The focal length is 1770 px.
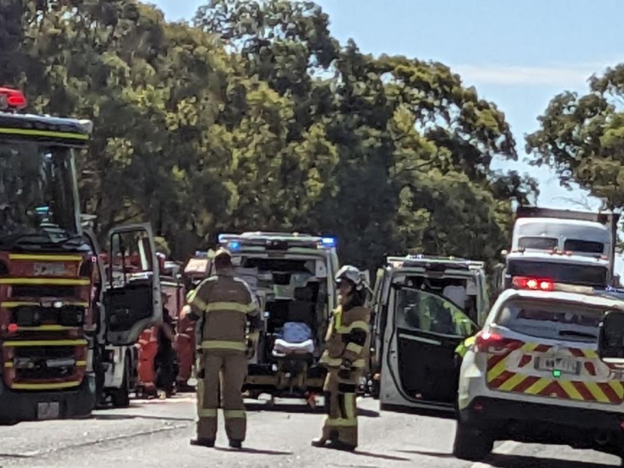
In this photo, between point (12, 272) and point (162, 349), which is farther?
point (162, 349)

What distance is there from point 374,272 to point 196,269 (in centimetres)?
3404

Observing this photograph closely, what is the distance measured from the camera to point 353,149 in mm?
62882

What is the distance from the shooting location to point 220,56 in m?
56.4

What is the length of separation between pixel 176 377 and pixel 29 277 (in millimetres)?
14414

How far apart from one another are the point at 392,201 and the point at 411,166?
9.50m

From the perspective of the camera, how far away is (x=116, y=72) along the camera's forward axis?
39.9 m

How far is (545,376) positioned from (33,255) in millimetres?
5084

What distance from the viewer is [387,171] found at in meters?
64.0

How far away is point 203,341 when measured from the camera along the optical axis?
16.7 metres

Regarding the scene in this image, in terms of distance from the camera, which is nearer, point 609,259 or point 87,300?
point 87,300

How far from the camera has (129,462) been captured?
574 inches

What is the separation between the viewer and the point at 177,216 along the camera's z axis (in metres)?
45.3

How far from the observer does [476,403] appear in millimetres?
15968

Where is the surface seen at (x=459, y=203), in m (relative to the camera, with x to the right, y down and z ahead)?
(6.16, -1.26, 73.97)

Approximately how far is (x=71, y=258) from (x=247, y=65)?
168ft

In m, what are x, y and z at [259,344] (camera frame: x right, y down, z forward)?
(-0.71, 1.51, 24.12)

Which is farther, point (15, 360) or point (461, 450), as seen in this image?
point (461, 450)

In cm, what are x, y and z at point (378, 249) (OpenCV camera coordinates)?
(238, 55, 6323)

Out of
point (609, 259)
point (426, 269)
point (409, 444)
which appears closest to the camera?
point (409, 444)

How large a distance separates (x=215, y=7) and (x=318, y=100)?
22.5ft

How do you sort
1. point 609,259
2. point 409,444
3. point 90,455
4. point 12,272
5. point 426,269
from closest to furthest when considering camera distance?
point 12,272, point 90,455, point 409,444, point 426,269, point 609,259

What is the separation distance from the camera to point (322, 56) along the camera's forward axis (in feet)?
218
